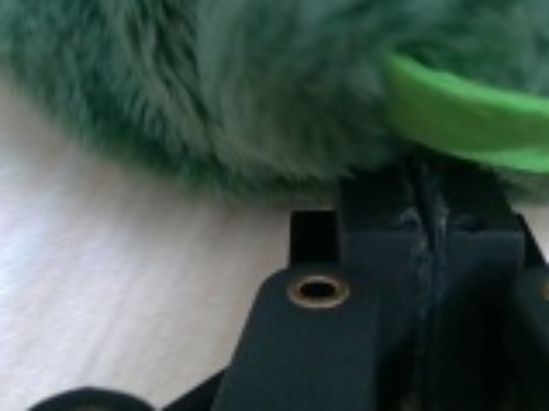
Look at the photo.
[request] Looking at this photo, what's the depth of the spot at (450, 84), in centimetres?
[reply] 7
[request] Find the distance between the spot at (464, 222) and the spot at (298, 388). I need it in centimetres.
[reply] 3
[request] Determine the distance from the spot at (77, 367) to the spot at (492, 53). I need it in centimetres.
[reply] 7
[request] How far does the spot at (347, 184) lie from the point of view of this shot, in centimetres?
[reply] 8
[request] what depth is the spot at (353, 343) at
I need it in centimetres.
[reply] 7
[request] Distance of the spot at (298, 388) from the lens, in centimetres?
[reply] 6
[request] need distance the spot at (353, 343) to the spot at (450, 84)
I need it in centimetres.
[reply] 3
